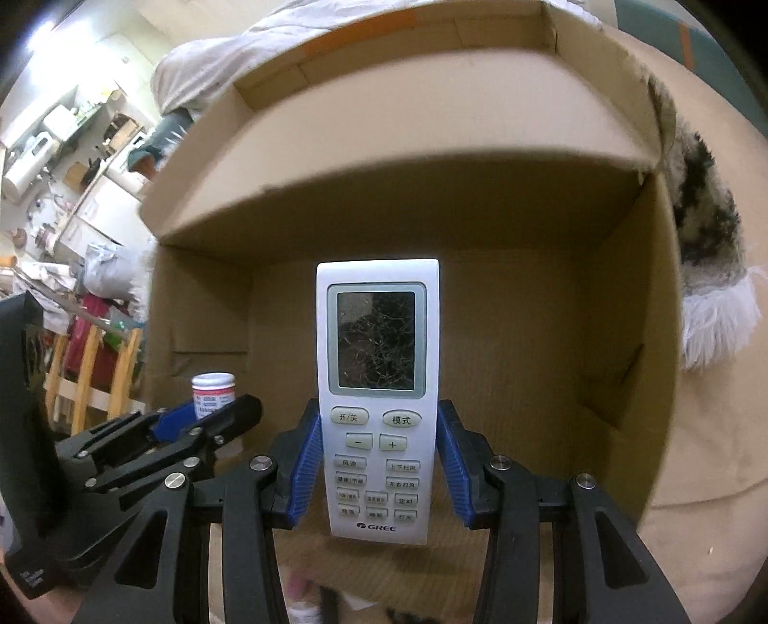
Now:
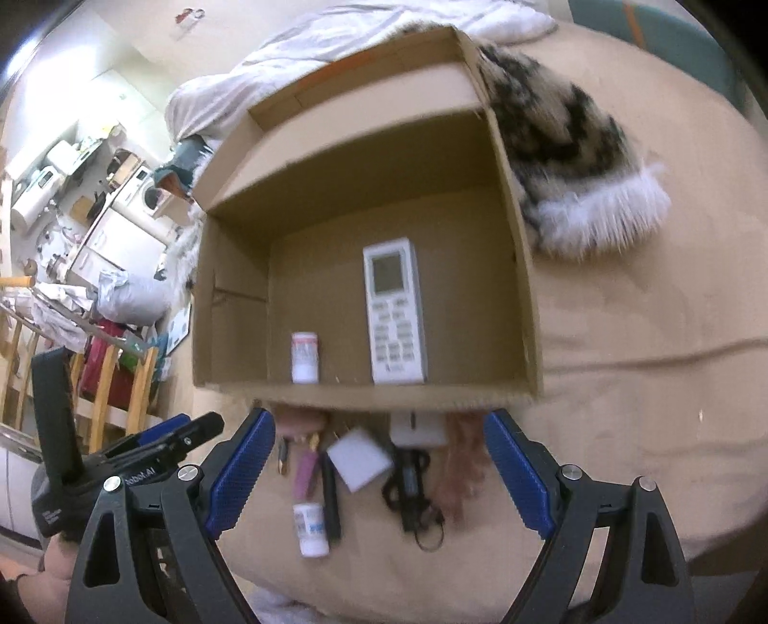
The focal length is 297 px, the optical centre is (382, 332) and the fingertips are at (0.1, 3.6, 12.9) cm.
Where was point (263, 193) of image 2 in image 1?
[232, 222]
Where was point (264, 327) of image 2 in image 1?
[243, 386]
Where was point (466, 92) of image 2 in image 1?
[595, 122]
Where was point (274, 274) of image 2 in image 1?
[257, 315]
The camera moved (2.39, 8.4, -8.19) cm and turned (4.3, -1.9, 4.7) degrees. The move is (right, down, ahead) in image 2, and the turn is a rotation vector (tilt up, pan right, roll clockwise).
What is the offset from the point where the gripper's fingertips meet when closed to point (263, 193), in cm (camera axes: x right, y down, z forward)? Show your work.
Same point in image 1: (232, 222)
Lens distortion: too large to triangulate
Depth ≈ 23.8 cm
Right of the camera ≈ -11.1 cm
Down from the camera ≈ -12.9 cm
Offset = (right, down, depth) − fingertips = (-11.1, -12.9, 23.8) − (0.1, 3.6, 12.9) = (-11.2, -16.5, 10.9) cm
Between the fingers? no
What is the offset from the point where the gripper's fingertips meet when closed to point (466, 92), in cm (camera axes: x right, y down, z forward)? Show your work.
Same point in image 1: (595, 122)
Lens distortion: too large to triangulate
Depth ≈ 15.9 cm
Right of the camera ≈ 6.2 cm
Down from the camera ≈ -17.8 cm
Offset = (right, down, depth) − fingertips = (6.2, -17.8, 15.9) − (0.1, 3.6, 12.9) = (6.1, -21.4, 3.0) cm
Between the fingers? no
